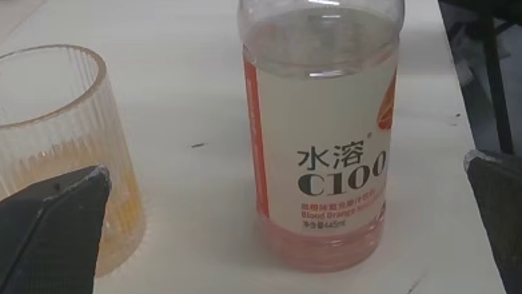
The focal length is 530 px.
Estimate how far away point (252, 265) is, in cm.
24.8
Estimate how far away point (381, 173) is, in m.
0.22
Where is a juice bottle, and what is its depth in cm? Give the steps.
Position in the image: (322, 2)
Endpoints: (242, 39), (398, 39)
Span in the image = 398 - 242 = 156 px
Actual span ≈ 5.6 cm
Depth = focal length · actual span / span in the image = 530 · 5.6 / 156 = 19.0 cm
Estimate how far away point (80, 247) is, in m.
0.08
